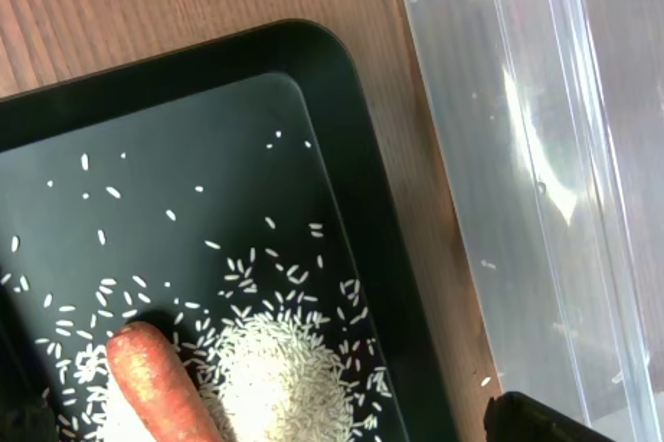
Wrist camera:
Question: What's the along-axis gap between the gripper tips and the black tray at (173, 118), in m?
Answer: 0.149

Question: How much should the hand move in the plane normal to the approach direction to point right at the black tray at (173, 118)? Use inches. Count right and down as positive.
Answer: -1.7, -1.3

